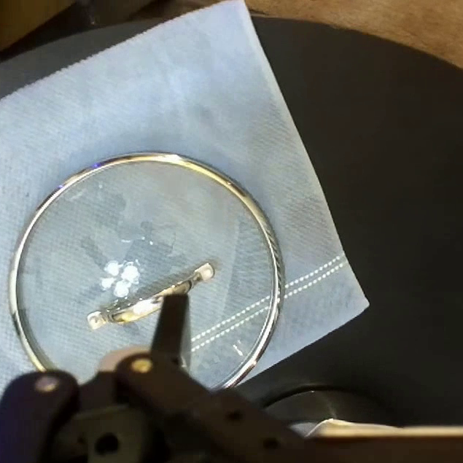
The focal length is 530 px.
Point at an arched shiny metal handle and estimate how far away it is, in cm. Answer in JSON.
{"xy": [125, 314], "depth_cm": 51.1}
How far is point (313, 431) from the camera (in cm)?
53.3
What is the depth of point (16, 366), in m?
0.508
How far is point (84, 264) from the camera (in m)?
0.499
